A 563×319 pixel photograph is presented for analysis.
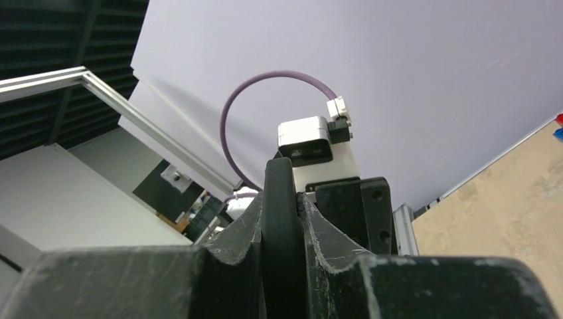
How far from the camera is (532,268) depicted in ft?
1.34

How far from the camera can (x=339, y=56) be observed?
0.68 m

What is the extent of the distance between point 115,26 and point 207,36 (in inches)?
97.16

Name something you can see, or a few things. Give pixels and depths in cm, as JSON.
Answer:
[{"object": "dark slab", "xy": [282, 199], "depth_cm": 11.4}]

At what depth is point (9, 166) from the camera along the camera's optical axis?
2.56m

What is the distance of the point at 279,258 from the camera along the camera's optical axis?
0.09 metres

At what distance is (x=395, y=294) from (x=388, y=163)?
0.76m

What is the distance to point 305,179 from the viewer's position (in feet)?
0.85

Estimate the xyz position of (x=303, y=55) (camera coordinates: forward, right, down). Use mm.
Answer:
(711, 40, -267)

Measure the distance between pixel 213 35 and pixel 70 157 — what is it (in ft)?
9.83

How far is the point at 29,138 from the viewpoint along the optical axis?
268.3 cm

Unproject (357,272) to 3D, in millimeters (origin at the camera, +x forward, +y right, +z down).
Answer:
(34, 8, 13)

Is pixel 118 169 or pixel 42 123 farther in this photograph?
pixel 118 169

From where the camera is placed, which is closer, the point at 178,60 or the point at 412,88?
the point at 412,88

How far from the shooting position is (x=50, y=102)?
260.4 centimetres

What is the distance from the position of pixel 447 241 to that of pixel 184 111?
2.736ft

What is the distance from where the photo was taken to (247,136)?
0.91 m

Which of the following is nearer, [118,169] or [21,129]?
[21,129]
